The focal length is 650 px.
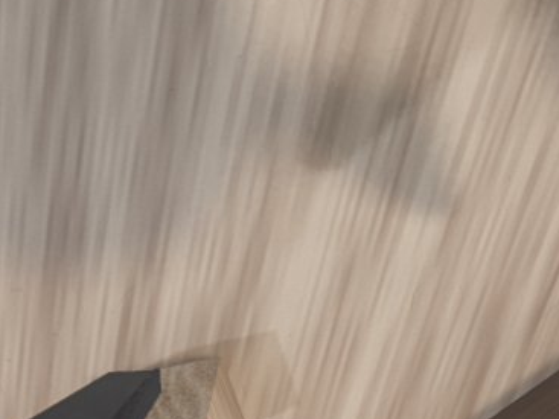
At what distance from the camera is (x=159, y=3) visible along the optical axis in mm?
147

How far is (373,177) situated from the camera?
162 millimetres

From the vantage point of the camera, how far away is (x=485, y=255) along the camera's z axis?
0.170 m

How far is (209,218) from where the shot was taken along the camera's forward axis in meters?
0.170

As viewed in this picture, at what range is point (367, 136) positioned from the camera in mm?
157

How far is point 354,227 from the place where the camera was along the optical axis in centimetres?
16.8

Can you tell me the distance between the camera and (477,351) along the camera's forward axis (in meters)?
0.183
